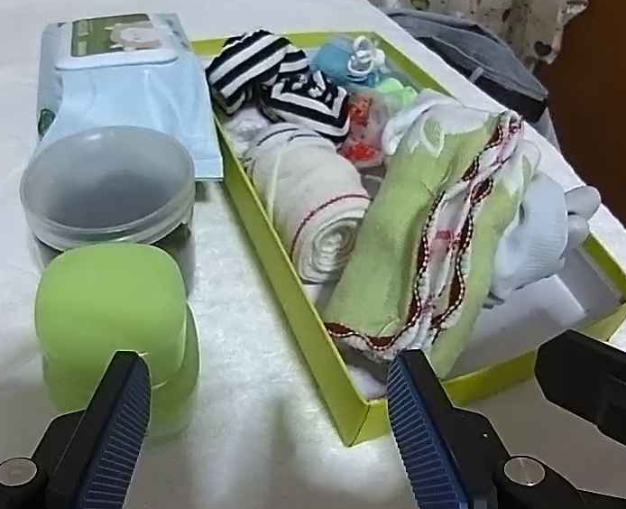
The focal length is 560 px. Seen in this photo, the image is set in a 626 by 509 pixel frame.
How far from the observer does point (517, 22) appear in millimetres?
1006

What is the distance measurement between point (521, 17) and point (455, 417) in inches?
43.23

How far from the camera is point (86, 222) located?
19.0 centimetres

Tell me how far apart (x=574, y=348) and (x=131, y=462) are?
0.100 m

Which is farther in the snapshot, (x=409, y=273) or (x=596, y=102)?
(x=596, y=102)

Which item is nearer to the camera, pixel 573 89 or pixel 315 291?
pixel 315 291

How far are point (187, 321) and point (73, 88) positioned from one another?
0.133 meters

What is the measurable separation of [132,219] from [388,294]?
0.096 metres

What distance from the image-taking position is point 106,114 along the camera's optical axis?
0.786ft

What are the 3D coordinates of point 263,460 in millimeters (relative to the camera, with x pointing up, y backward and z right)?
(-75, -191, -17)

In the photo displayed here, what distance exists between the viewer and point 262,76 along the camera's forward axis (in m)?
0.273

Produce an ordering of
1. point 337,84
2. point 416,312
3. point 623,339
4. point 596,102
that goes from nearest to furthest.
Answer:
1. point 416,312
2. point 623,339
3. point 337,84
4. point 596,102

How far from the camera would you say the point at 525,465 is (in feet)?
0.266

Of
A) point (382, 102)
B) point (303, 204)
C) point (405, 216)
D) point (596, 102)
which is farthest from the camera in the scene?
point (596, 102)

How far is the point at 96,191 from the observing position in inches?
8.00

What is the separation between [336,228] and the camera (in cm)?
22.6

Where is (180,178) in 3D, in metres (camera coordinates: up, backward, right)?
(0.029, -0.208, -0.051)

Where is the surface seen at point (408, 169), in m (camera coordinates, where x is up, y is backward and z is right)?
(0.034, -0.218, 0.038)

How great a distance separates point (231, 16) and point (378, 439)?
1.335 ft

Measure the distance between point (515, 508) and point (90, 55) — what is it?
0.857 feet

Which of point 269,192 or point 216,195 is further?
point 216,195

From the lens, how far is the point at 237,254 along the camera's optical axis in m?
0.261

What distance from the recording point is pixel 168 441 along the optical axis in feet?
0.624
